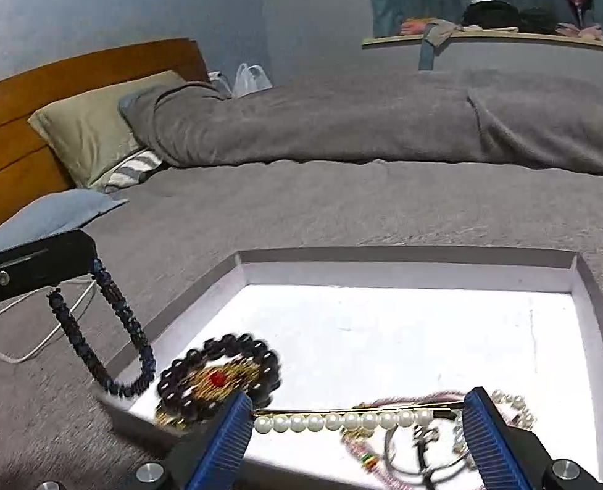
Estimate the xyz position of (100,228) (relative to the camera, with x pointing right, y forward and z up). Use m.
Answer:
(-0.444, 0.757, 0.051)

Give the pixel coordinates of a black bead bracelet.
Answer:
(220, 369)

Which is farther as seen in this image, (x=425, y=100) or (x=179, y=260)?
(x=425, y=100)

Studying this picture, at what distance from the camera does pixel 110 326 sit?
14.03 inches

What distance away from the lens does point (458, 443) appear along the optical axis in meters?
0.153

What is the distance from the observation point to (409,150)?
2.210ft

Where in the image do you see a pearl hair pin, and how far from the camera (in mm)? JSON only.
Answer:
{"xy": [347, 423], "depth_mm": 106}

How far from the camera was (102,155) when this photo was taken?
44.65 inches

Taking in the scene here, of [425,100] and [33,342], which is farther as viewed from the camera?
[425,100]

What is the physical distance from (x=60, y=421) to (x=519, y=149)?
701 mm

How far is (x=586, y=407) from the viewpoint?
144 millimetres

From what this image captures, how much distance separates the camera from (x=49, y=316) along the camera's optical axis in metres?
0.429

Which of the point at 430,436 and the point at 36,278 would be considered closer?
the point at 36,278

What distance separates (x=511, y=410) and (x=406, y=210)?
0.332 meters

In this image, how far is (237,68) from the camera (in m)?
2.134

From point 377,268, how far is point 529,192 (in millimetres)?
296

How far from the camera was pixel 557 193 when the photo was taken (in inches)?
16.57

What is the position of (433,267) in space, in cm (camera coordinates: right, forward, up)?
(9.9, 27.6, -1.6)

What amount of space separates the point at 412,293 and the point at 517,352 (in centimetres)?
10.2
